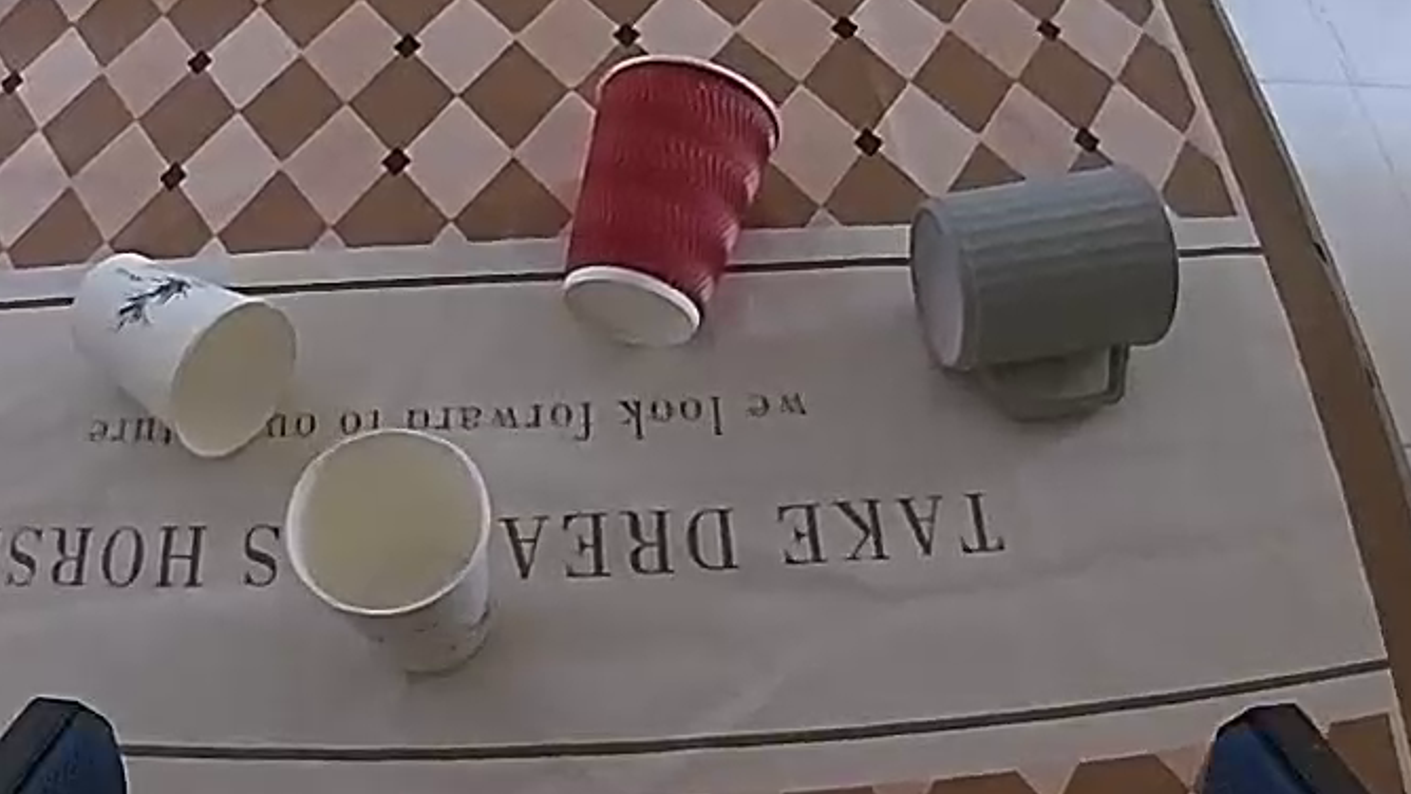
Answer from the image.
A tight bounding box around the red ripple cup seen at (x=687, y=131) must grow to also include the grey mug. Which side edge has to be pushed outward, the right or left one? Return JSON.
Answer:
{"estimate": "right"}
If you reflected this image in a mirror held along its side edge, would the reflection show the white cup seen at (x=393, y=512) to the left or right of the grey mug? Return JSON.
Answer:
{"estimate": "right"}
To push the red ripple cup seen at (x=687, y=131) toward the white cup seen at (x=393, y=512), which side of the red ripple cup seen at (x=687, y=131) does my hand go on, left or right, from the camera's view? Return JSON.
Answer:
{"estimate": "right"}
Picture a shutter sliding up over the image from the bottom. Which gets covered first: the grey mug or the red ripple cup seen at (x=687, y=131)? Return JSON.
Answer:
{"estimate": "the grey mug"}
